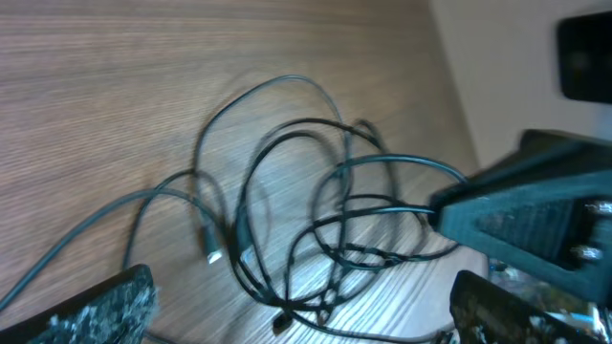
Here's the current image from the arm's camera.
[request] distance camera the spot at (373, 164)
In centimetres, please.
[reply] 42.1 cm
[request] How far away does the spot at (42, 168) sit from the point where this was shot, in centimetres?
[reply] 18.3 cm
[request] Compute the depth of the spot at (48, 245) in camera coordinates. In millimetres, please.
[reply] 180 mm
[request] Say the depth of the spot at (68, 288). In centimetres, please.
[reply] 18.3 cm
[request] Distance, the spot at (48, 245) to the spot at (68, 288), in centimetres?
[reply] 2.8 cm
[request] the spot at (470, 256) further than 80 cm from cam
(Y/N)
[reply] N
